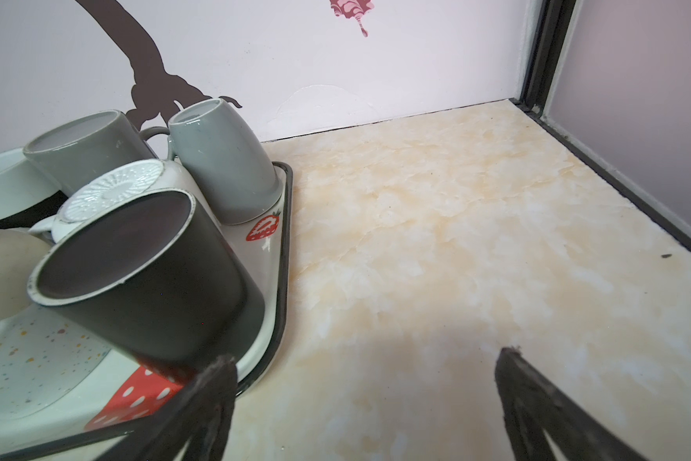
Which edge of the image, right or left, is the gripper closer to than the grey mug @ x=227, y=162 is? right
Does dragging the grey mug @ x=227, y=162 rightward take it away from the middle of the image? no
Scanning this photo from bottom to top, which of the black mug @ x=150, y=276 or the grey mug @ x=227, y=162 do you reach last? the grey mug
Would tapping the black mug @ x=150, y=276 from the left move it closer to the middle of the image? yes
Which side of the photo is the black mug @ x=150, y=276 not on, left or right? right
